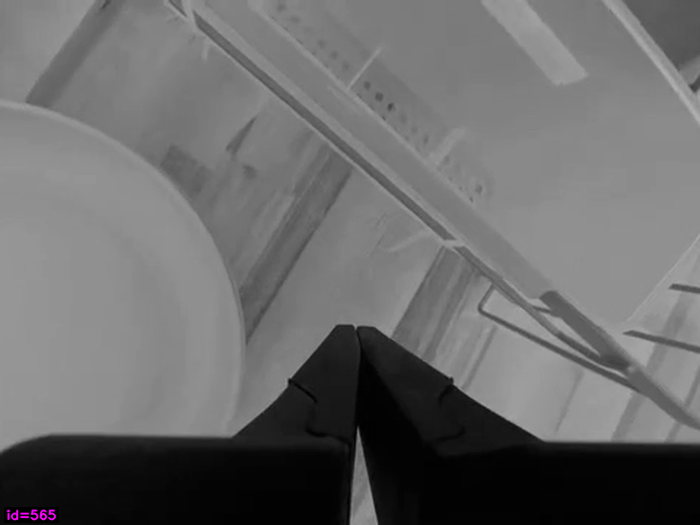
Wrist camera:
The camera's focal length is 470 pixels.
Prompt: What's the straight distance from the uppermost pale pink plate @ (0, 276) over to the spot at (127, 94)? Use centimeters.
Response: It's about 10.4 cm.

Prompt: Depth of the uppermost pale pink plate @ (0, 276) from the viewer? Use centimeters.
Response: That's 20.1 cm.

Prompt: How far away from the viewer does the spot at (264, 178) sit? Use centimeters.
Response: It's about 24.6 cm away.

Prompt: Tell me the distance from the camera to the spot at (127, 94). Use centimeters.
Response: About 22.2 cm.

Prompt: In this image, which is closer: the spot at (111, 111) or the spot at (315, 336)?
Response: The spot at (111, 111) sits closer.

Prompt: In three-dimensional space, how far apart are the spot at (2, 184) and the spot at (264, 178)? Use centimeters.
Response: 12.2 cm or so.

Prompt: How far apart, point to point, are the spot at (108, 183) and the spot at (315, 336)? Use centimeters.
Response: Just about 13.0 cm.

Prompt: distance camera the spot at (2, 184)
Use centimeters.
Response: Estimated at 20.2 cm.

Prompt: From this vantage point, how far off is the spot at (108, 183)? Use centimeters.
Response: The depth is 21.7 cm.

